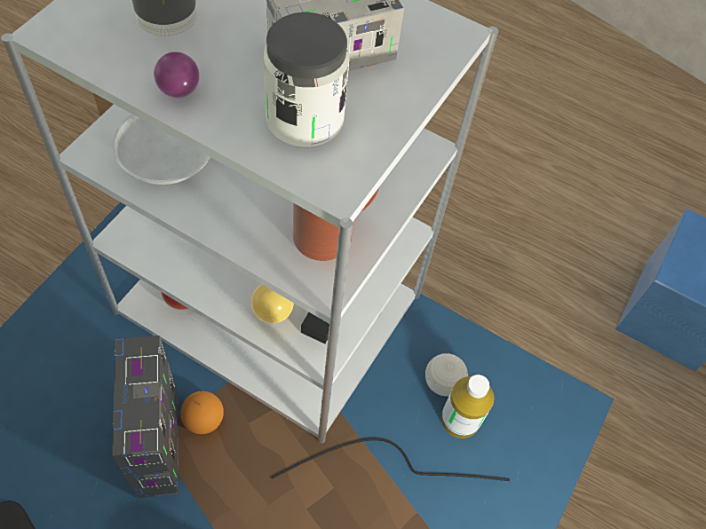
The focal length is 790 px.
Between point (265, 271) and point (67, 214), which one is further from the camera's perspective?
point (67, 214)

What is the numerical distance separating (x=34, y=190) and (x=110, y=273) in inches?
51.21

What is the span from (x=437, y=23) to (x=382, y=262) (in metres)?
0.392

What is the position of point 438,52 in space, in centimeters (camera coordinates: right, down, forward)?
(8.9, -22.1, 82.7)

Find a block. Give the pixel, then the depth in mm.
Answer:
(315, 327), 1054 mm

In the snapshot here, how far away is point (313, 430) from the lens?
3.961 feet

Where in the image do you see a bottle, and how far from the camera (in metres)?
[467, 406], 1.144 metres

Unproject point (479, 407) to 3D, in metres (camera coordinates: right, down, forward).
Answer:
(0.182, 0.207, 1.143)

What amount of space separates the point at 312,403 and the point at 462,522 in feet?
0.933

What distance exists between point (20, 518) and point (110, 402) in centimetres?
20.3

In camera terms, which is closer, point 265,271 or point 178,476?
point 265,271

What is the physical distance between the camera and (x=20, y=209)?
95.77 inches

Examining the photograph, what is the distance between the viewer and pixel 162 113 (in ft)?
2.488

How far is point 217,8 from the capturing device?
0.838 meters

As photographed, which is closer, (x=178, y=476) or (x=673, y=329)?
(x=178, y=476)

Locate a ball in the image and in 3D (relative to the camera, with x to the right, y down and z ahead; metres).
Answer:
[176, 75], at (-0.164, -0.176, 0.736)

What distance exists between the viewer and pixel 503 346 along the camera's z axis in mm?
1320

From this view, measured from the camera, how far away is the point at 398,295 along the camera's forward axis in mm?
1340

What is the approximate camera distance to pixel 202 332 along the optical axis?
1278 mm

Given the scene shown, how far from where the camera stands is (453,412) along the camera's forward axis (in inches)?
46.24
